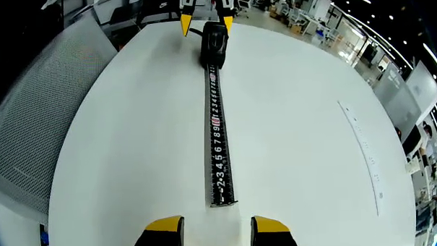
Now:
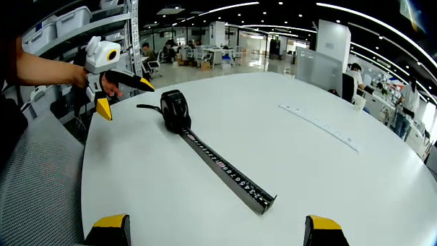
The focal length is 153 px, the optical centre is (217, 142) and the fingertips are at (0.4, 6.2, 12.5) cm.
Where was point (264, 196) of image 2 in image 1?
[227, 189]
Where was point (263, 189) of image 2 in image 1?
[232, 181]
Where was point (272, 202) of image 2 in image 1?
[230, 204]
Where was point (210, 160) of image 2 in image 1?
[209, 110]
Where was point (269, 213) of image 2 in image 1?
[220, 210]
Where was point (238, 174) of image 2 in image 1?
[223, 144]
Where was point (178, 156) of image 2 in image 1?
[186, 92]
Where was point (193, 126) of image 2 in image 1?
[226, 69]
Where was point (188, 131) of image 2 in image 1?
[216, 70]
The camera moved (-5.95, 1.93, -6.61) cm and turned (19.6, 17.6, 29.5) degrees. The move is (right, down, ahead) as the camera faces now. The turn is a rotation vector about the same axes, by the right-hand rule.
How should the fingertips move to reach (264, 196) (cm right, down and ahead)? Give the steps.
Same point in image 1: (227, 189)
Lens distortion: small
Without the rotation = (227, 189) rotated by (-19.6, -17.6, -29.5) degrees = (220, 253)
Parallax in y = 253 - 196 = 57 px
Pixels from centre = 253 - 142 = 111 px
Depth = (focal length * move down - pixels from centre * move ahead) / parallax = (153 * 1.93 - 111 * (-6.61)) / 57 = (295.29 - (-733.71)) / 57 = 1029 / 57 = 18.1 cm
Right of the camera ~ 6.0 cm
Down from the camera ~ 6.8 cm
Offset = (right, down, depth) - fingertips = (6.0, 6.8, 18.1) - (0.4, 6.2, 12.5) = (5.6, 0.6, 5.6) cm
Is that point where the fingertips would close? no
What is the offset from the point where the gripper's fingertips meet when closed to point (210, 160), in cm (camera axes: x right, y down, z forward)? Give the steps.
Same point in image 1: (209, 110)
Lens distortion: small
Without the rotation = (209, 110) rotated by (-19.6, -17.6, -29.5) degrees = (159, 182)
Parallax in x = 159 - 210 = -51 px
Pixels from centre = 159 - 217 = -58 px
Depth = (focal length * move right - pixels from centre * move ahead) / parallax = (153 * (-5.95) - (-58) * (-6.61)) / (-51) = (-910.35 - 383.38) / (-51) = -1293.73 / (-51) = 25.4 cm
Right of the camera = (x - centre x) * depth / focal length = (210 - 217) * 25.4 / 153 = -1.2 cm
Down from the camera = (y - centre y) * depth / focal length = (160 - 142) * 25.4 / 153 = 3.0 cm
Offset = (right, down, depth) - fingertips = (-1.2, 3.0, 25.4) - (0.4, 6.2, 12.5) = (-1.6, -3.2, 12.9) cm
Is that point where the fingertips would close? no
